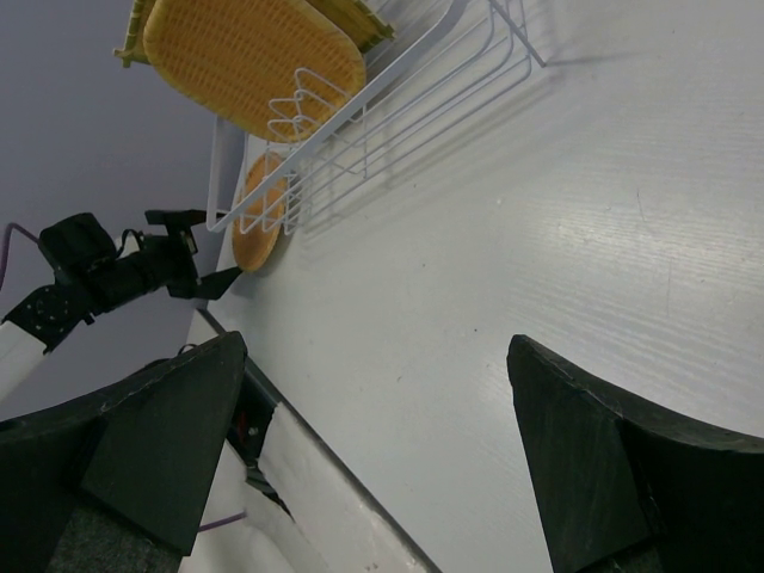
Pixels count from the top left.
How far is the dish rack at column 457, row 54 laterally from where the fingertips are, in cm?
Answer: 6.2 centimetres to the right
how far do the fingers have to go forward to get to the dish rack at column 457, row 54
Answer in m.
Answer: ~0.343 metres
